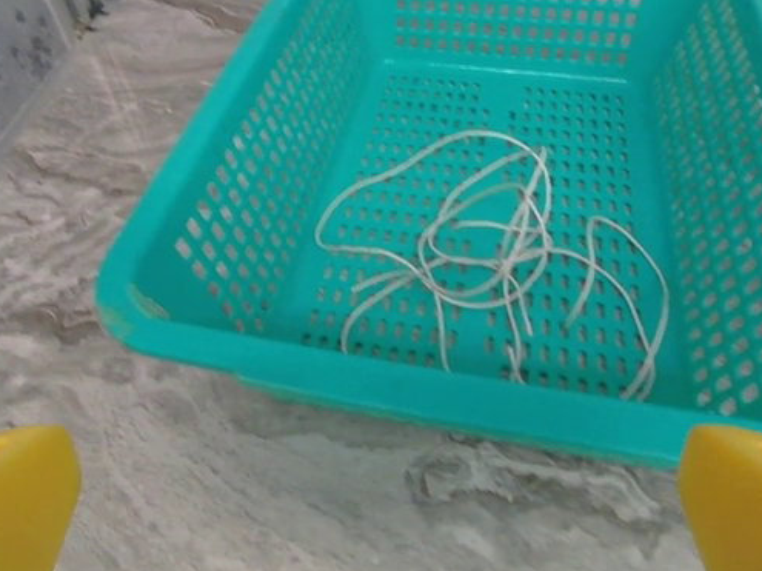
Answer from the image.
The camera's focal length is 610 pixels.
**Question:** To get my fingers lined up with the teal basket near (254, 373), which way and how far do I move sideways? Tell me briefly.
**Answer:** About 3.6 cm left.

**Question:** In the direction the gripper is pointing, how far off is the teal basket near (254, 373)? Tell me briefly.
**Answer:** 7.7 cm along the approach axis.

